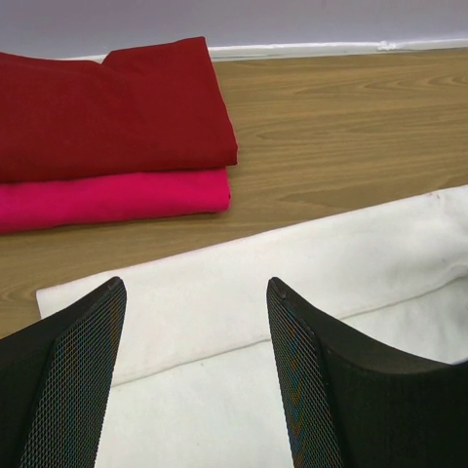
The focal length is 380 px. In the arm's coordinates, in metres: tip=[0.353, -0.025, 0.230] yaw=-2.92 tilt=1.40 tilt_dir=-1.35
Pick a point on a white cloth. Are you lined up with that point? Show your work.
White cloth: at (412, 270)
Going straight down, the gripper lands at: (198, 381)
Offset right in the image ≈ 0.213 m
Offset up in the image ≈ 0.104 m
Image right, in the arm's axes = (cos(yaw), sin(yaw)) = (cos(-2.92), sin(-2.92)) = (-0.976, -0.220)
Image up, in the arm's axes = (-sin(yaw), cos(yaw)) = (0.220, -0.976)
Move = offset right · image right + offset up · image up = 0.213 · (-0.976, -0.220) + 0.104 · (0.220, -0.976) = (-0.185, -0.148) m
New position = tip + move = (0.353, -0.025) + (-0.185, -0.148) = (0.168, -0.173) m
Distance to move = √((-0.185)² + (-0.148)²) = 0.237 m
Lined up (within 0.02 m)? 0.237 ≥ 0.02, so no
